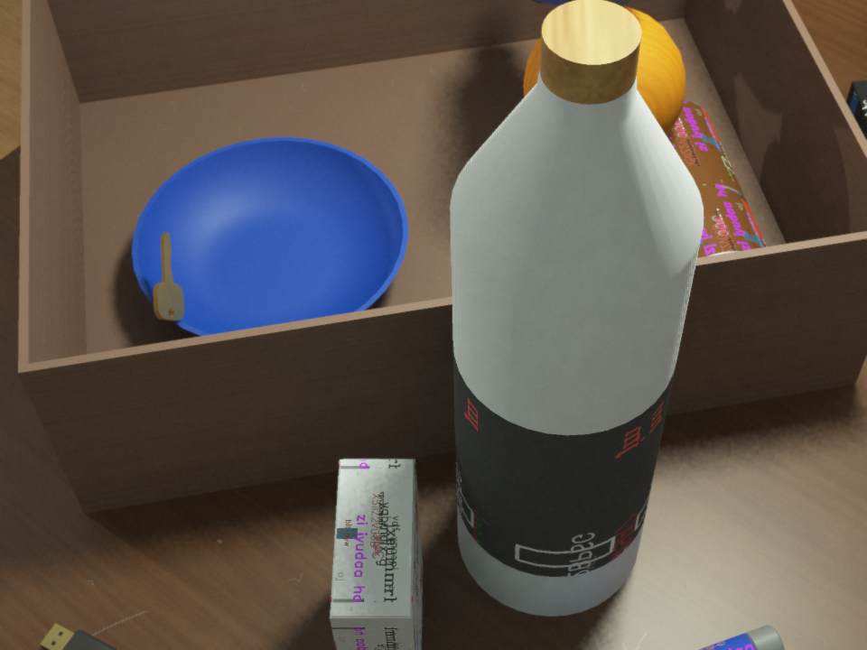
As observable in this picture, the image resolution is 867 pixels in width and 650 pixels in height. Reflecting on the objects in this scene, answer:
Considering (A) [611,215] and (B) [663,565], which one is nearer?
(A) [611,215]

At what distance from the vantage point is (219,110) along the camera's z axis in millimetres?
833

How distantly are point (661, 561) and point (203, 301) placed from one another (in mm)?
282

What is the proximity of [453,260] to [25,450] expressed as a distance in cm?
31.5

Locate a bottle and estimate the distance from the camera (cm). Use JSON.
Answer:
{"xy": [567, 320], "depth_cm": 44.6}

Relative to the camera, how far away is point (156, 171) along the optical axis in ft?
2.632

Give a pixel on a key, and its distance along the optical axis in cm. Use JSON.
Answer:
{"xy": [168, 291], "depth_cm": 68.5}

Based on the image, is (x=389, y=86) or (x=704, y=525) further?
(x=389, y=86)

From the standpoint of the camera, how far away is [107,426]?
0.610 metres

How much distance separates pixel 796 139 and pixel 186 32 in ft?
1.198

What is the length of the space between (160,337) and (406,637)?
0.869 feet

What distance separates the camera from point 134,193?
791 mm

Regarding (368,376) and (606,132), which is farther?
(368,376)

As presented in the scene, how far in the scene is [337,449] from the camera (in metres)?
0.659

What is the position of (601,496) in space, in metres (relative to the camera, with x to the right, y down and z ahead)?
(0.068, 0.069, 0.541)

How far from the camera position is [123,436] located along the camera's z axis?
2.028 feet

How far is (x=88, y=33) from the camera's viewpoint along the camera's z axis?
0.800m

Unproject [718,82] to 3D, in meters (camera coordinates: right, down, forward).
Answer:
(0.176, -0.150, 0.826)

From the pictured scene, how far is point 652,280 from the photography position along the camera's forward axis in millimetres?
441
